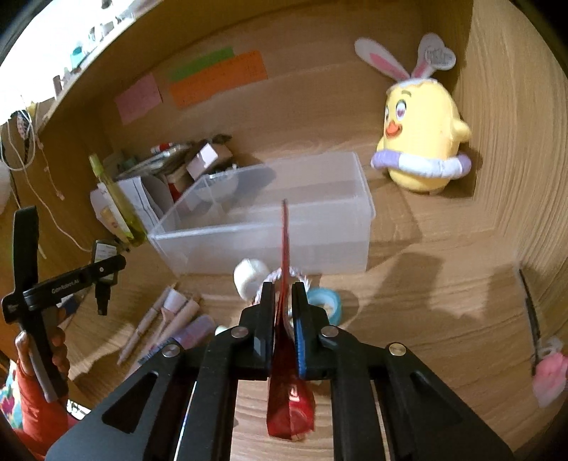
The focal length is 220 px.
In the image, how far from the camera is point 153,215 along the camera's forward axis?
0.367 meters

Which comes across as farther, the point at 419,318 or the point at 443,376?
the point at 419,318

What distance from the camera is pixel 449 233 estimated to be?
0.716ft

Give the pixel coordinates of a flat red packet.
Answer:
(284,248)

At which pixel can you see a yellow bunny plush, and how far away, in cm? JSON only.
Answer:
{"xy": [419, 142], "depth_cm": 22.6}

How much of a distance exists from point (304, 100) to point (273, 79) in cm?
7.3

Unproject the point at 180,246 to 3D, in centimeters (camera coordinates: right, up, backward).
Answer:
(-11.9, -1.3, -24.4)

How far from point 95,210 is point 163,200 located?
22.8cm

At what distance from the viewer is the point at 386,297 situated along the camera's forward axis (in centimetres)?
18.7

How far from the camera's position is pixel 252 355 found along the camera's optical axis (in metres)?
0.068

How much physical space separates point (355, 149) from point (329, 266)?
0.288 meters

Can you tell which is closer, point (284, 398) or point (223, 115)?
point (284, 398)

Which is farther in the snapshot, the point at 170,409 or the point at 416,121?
the point at 416,121

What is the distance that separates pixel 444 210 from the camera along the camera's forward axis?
252mm

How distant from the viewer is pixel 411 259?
21.1cm

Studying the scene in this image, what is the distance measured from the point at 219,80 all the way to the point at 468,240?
19.36 inches

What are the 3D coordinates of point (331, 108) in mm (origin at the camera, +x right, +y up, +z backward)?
(97, 238, -353)

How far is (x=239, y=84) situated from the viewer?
1.134 ft

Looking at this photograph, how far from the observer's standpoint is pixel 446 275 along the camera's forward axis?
0.590ft

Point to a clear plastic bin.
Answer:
(270, 220)

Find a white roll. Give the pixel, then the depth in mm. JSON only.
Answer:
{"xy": [249, 277], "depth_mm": 206}
